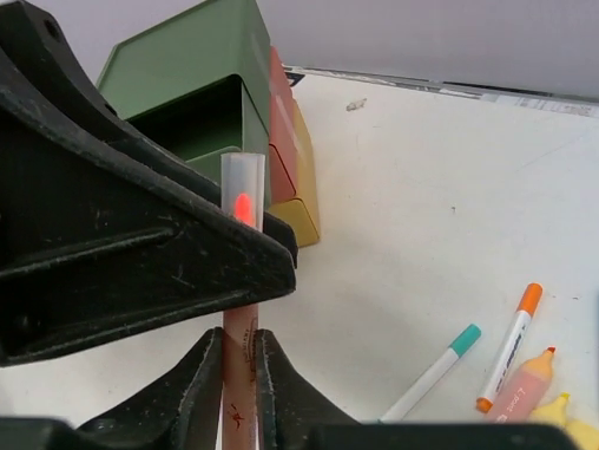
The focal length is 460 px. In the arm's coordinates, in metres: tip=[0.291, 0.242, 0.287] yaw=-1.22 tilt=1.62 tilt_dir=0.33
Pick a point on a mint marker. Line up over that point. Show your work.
Mint marker: pixel (462, 343)
Where the gripper would land: (240, 342)
Offset right in the picture ≈ 0.086 m
Offset up in the picture ≈ 0.142 m
Picture right, in the arm's axes = (cos(yaw), sin(yaw)) = (cos(-1.22), sin(-1.22)) = (0.344, -0.939)
Picture up, in the arm's axes = (-sin(yaw), cos(yaw)) = (0.939, 0.344)
Move = offset right × picture right + offset up × picture up = 0.086 × (0.344, -0.939) + 0.142 × (0.939, 0.344) = (0.163, -0.032) m
Goal = tip + move = (0.291, 0.242) + (0.163, -0.032) = (0.454, 0.210) m
Distance to move = √(0.163² + (-0.032)²) = 0.166 m
Lined up before moving (within 0.02 m)? 0.166 ≥ 0.02, so no
